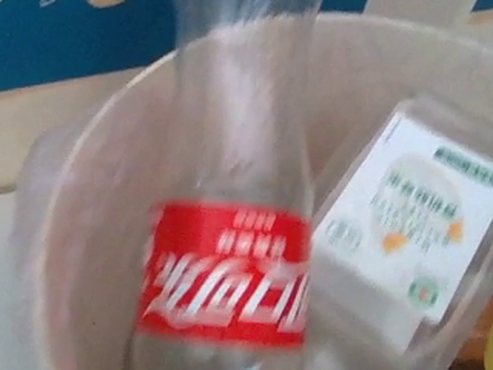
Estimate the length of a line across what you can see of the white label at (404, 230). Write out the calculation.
Real size ≈ 6.0 cm
Edges: (339, 196), (468, 264)
Size in pixels = √((468 − 339)² + (264 − 196)²) = 146 px
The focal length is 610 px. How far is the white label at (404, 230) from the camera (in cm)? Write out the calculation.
Distance from the camera = focal length × real size / size in pixels = 610 × 6.0 / 146 = 25.1 cm
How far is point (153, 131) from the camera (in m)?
0.279
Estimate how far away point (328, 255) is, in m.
0.257
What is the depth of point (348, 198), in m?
0.271
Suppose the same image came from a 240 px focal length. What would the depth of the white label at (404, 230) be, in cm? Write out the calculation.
Distance from the camera = focal length × real size / size in pixels = 240 × 6.0 / 146 = 9.9 cm
